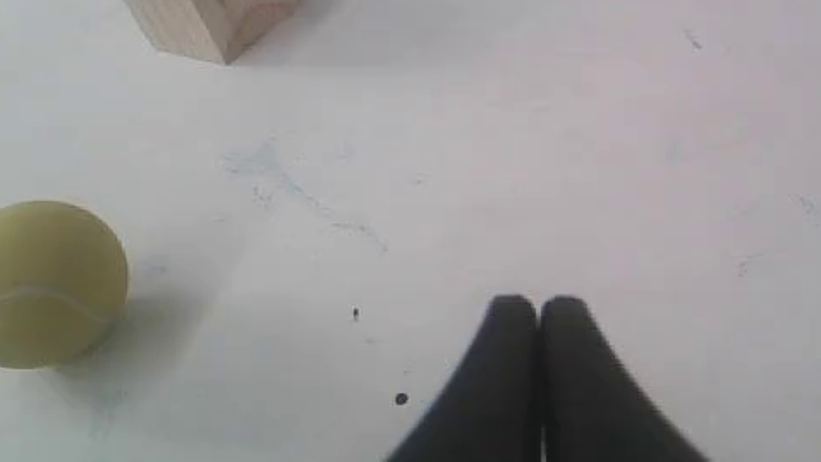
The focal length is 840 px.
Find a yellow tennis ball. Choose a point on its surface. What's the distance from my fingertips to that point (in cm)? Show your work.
Where the fingertips would meet: at (521, 358), depth: about 12.0 cm
Yellow tennis ball: at (45, 285), depth: about 28.1 cm
Forward = object depth - fingertip depth = 28.1 - 12.0 = 16.1 cm
Right of the fingertips: about -15.7 cm
Down from the fingertips: about 1.8 cm
Total distance = sqrt(forward^2 + right^2 + down^2) = sqrt(16.1^2 + (-15.7)^2 + 1.8^2) = 22.6 cm
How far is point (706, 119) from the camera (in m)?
0.363
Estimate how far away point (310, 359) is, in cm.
29.4
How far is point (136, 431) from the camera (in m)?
0.282
